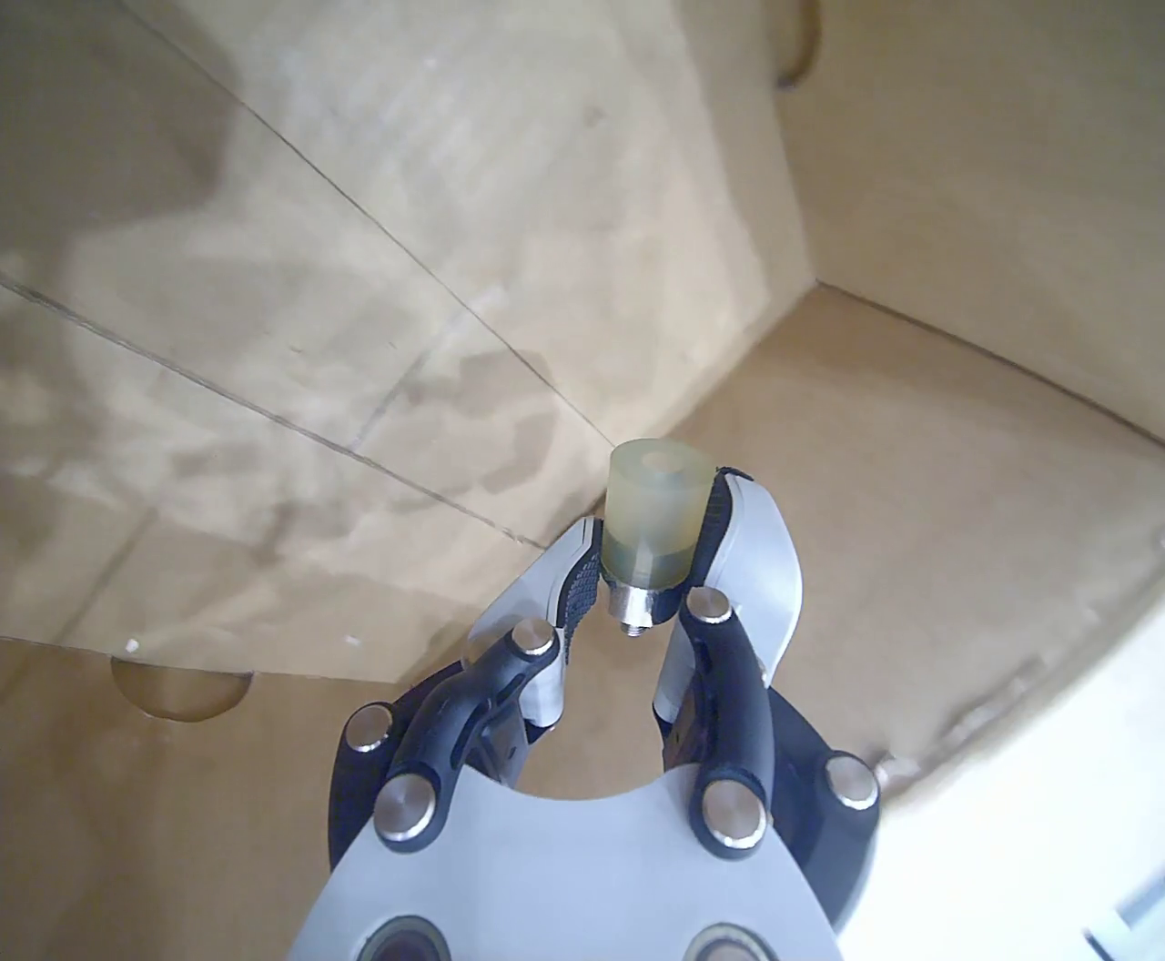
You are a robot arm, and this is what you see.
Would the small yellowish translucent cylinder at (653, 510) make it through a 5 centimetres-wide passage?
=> yes
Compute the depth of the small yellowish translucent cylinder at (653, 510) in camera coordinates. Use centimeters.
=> 9.9
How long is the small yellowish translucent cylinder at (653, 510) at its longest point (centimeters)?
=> 3.8
